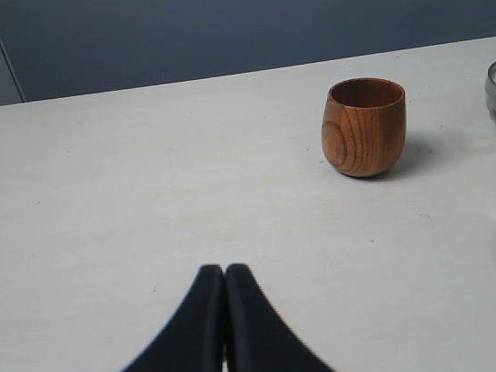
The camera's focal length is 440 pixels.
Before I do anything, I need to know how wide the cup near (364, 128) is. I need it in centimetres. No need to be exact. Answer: Maybe 8cm.
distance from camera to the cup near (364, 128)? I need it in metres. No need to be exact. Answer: Roughly 0.41m from the viewpoint.
